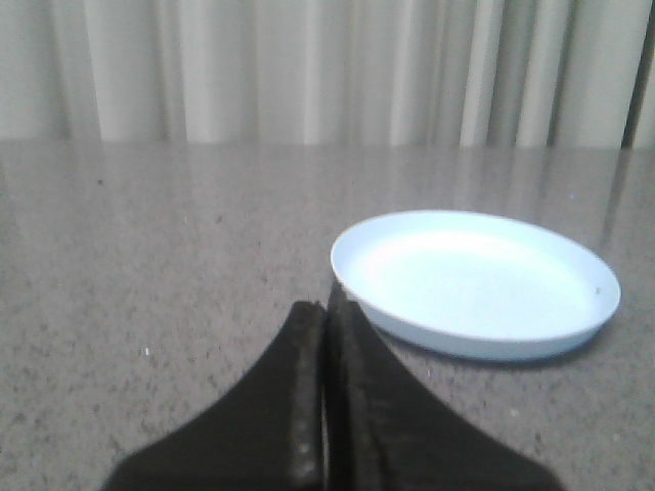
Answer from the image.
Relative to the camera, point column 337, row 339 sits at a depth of 104 millimetres.
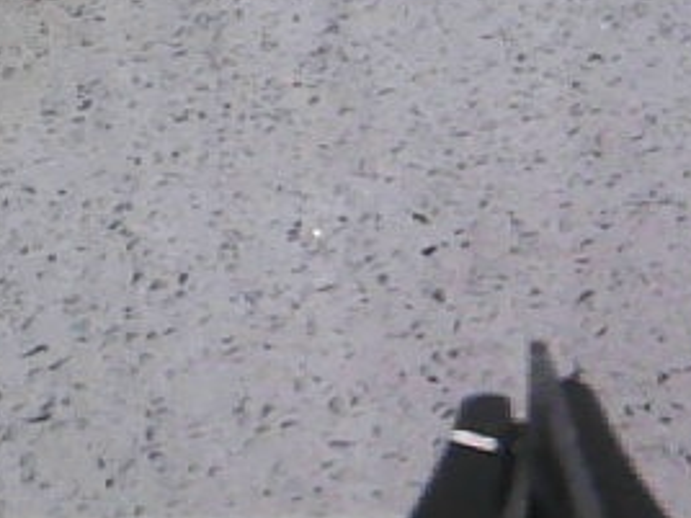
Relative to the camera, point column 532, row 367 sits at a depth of 172 millimetres.
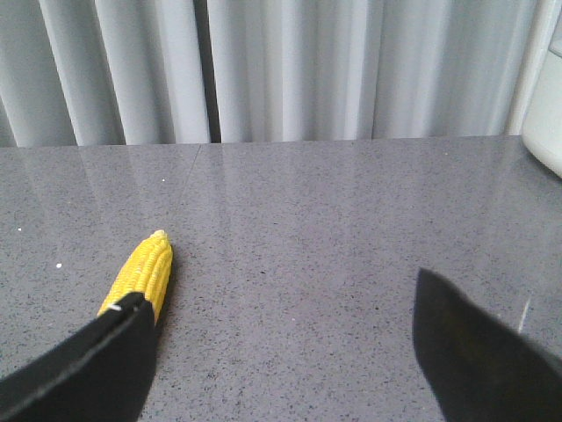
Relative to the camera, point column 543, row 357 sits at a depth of 76 millimetres.
